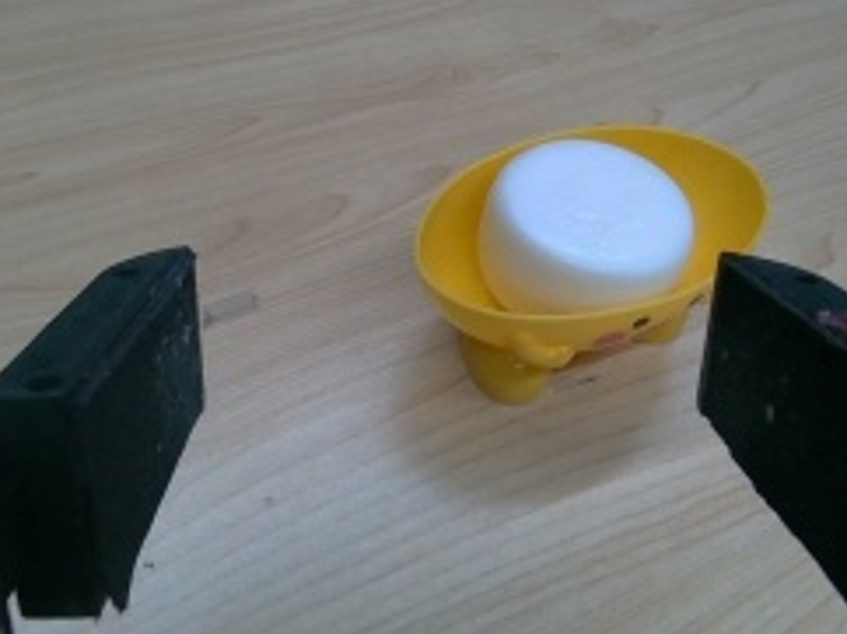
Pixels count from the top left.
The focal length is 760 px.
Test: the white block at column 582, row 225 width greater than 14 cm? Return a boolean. False
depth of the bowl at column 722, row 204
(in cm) ~26.3 cm.
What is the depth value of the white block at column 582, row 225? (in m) ~0.228 m.
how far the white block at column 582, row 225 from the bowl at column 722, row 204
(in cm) ~6.9 cm.
